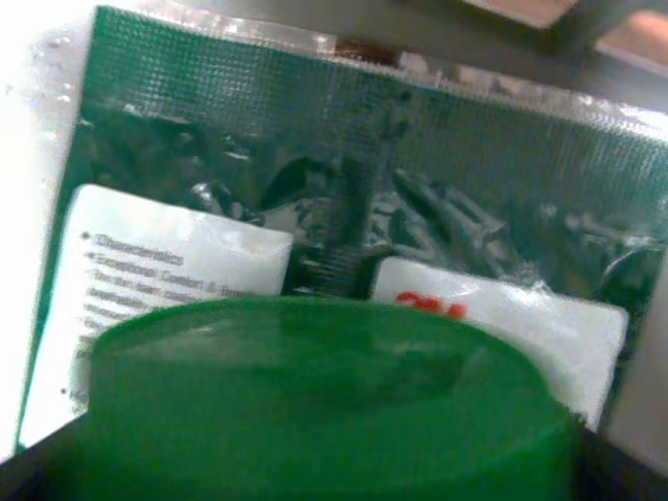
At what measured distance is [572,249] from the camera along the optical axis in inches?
4.14

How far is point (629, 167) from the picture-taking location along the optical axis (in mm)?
105

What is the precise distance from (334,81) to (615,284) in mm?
80

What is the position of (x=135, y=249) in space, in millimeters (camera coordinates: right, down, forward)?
(-45, 0, 102)

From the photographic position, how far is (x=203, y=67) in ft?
0.331

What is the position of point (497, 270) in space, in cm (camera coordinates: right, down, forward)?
(3.7, 0.5, 10.5)

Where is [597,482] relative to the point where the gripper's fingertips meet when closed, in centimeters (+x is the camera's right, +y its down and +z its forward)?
(4.0, -0.2, -3.2)

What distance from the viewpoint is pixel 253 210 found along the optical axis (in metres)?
0.103

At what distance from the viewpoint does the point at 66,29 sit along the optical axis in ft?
0.328

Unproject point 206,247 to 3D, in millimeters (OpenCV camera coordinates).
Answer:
(-29, -1, 102)

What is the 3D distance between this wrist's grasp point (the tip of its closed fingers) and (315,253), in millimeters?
34

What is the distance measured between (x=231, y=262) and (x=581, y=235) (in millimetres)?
80

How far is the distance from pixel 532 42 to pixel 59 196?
0.372ft

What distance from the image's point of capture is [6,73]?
0.101 meters

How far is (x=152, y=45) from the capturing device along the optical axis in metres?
0.100

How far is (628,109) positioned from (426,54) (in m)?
0.048

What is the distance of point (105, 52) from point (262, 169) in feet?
0.146

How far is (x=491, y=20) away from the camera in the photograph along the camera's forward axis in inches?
4.00

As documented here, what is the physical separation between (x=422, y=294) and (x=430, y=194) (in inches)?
0.90

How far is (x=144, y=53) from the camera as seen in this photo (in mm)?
100

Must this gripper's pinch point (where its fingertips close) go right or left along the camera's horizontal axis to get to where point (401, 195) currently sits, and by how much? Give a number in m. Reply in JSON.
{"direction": "right", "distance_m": 0.019}
